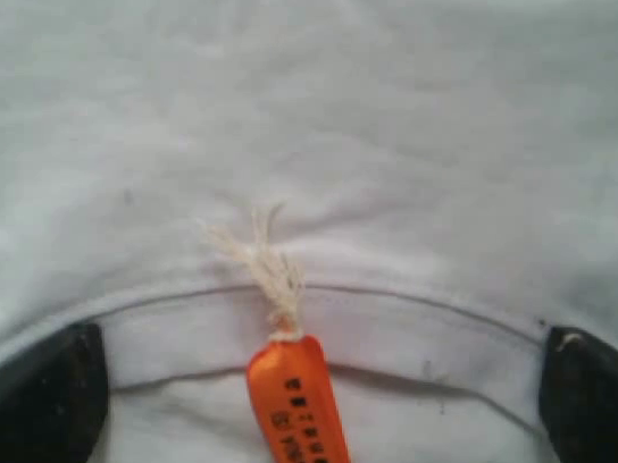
> Robot, is the orange neck tag at (300, 419) under 0.9 cm from your finger tips? True or false?
false
> What translation, sideways and vertical only, points the jaws at the ribbed neckband at (414, 333)? Round it.
right 2 cm, then up 1 cm
